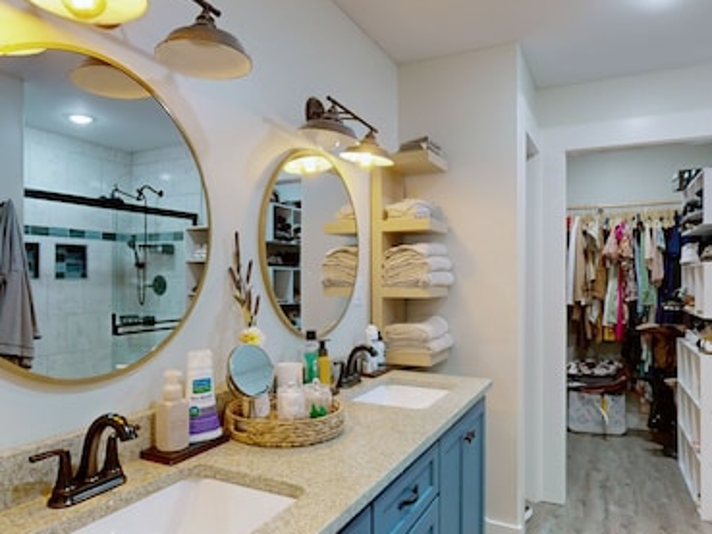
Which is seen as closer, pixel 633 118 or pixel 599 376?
pixel 633 118

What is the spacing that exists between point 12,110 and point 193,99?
0.52 meters

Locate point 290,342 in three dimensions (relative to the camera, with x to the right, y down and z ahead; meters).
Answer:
(-0.25, 0.28, 1.97)

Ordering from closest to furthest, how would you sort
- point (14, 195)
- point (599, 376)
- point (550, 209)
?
point (14, 195)
point (550, 209)
point (599, 376)

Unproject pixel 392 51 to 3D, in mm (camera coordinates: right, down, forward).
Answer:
(184, -1108, 2771)

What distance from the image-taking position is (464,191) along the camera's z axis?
2.79 m

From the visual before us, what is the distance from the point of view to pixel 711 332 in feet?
10.1

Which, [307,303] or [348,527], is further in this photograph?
[307,303]

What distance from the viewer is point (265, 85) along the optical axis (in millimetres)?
1849

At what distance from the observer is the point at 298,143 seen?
2.03 m

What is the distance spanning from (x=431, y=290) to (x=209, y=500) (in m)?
1.56

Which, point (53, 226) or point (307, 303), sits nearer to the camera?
point (53, 226)

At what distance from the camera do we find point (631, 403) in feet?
15.4

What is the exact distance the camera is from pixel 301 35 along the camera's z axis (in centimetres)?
206

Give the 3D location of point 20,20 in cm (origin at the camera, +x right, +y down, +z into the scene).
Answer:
(-69, -51, 109)

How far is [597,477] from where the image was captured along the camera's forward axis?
3.58 metres

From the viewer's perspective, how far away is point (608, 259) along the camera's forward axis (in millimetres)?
4458

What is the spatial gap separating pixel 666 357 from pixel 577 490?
156 centimetres

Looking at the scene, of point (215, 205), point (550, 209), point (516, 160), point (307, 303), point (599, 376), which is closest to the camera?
point (215, 205)

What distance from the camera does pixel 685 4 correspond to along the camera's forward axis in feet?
7.60

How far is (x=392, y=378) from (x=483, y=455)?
50 cm

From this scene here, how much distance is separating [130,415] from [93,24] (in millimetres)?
908

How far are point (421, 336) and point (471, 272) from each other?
47cm
